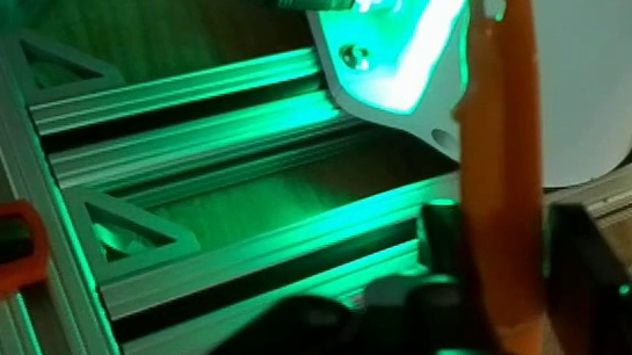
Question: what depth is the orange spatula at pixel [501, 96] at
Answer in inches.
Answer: ~6.2 in

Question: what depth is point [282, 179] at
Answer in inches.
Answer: ~14.7 in

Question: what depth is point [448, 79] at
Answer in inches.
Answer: ~13.0 in

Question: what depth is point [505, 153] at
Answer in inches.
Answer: ~6.2 in

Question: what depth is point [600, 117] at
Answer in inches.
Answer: ~13.2 in

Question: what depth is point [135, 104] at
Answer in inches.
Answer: ~12.9 in

